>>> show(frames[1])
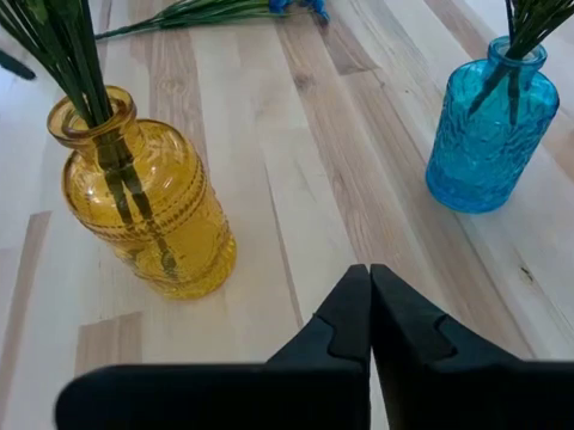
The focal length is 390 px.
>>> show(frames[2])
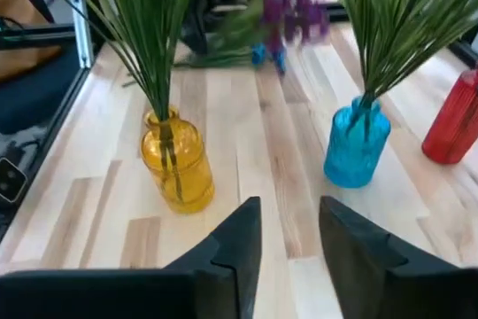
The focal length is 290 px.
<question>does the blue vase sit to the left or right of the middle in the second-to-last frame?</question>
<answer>Right</answer>
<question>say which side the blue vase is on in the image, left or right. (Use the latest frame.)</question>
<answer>Right</answer>
